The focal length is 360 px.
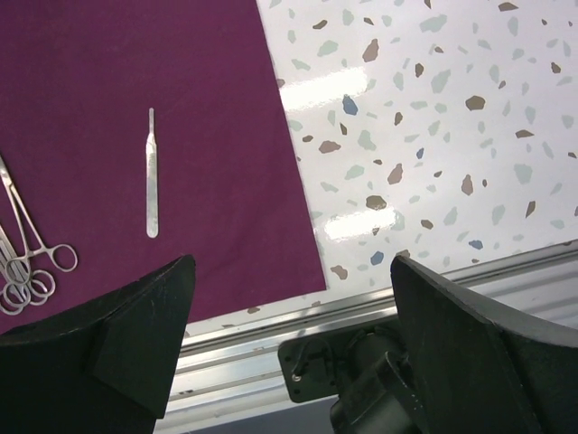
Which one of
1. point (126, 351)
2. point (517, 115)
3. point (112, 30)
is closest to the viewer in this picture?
point (126, 351)

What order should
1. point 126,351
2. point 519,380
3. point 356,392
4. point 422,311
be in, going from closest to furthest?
point 519,380
point 126,351
point 422,311
point 356,392

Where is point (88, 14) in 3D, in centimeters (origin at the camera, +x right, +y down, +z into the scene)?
(-19.0, -19.0, 32.1)

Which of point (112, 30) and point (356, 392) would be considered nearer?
point (356, 392)

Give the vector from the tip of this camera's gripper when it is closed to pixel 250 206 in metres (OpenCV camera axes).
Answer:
(-0.044, -0.034, 0.206)

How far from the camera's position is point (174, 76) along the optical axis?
1.089ft

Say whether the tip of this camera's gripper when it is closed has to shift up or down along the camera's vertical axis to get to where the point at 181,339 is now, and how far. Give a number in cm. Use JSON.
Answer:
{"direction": "down", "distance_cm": 2.5}

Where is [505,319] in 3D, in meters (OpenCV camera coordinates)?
(0.048, 0.022, 0.080)

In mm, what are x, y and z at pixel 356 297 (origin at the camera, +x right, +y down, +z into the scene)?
(64, 80, 378)

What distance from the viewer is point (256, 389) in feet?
1.291

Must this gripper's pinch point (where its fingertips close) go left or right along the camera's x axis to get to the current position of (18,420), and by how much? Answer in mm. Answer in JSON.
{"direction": "left", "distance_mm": 45}

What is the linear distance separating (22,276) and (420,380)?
405 millimetres

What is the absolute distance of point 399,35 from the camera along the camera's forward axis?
0.332m

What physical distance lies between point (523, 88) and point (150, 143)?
0.367 m

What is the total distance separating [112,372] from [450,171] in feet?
1.143

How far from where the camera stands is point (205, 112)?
338 mm

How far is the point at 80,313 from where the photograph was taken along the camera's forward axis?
0.086m

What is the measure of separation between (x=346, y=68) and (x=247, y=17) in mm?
103

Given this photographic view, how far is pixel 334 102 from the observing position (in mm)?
341

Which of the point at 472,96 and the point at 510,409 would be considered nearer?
the point at 510,409

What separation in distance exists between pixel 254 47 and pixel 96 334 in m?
0.316

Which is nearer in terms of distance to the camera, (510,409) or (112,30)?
(510,409)

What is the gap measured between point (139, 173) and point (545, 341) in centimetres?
35.4

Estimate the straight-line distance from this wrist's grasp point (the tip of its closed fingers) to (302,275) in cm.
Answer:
22.3

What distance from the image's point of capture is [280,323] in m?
0.381

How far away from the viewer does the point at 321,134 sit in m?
0.347

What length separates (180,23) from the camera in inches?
12.76
